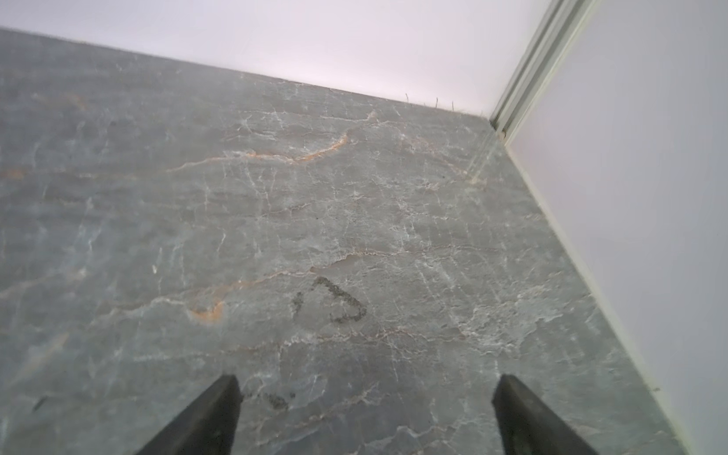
camera range to the surface at (212, 302)	7.3 in
camera range to the surface at (606, 351)	8.9 in
camera range to the surface at (317, 215)	9.8 in
